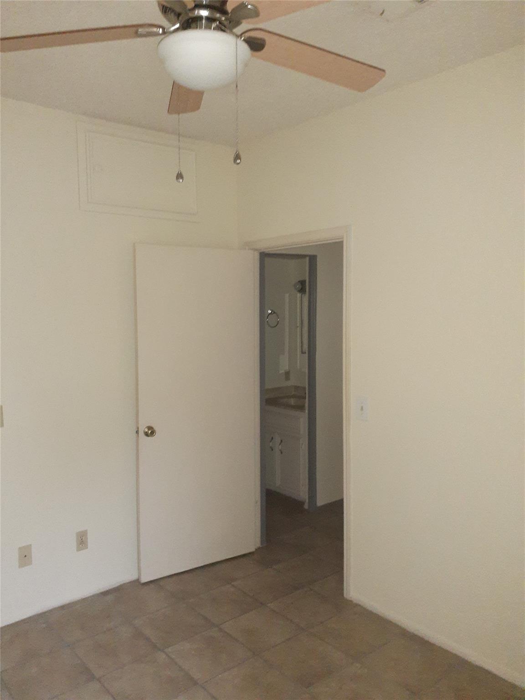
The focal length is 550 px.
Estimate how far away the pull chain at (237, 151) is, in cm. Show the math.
Edges: (237, 36), (237, 166)
Real size ≈ 34.8 cm
Size in pixels = 166 - 36 = 130 px
Distance = focal length × real size / size in pixels = 550 × 34.8 / 130 = 147.2 cm
